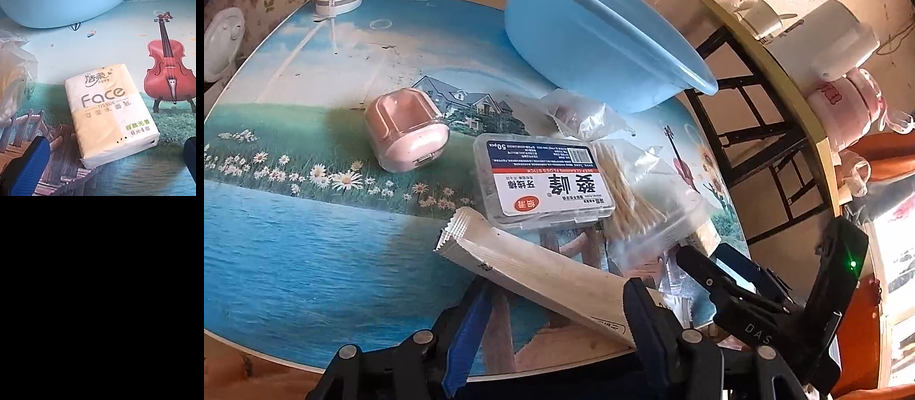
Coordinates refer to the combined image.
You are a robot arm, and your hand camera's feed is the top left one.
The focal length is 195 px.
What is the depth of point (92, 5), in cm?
19.8
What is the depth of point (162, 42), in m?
0.190
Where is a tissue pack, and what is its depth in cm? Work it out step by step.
Pixel: (111, 111)
Edge pixels: (74, 125), (143, 101)
Size in the image = √((143 - 74)² + (125 - 101)²) = 73 px
True size ≈ 4.5 cm
Depth = focal length · true size / size in the image = 195 · 4.5 / 73 = 12.0 cm
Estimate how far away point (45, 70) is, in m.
0.180
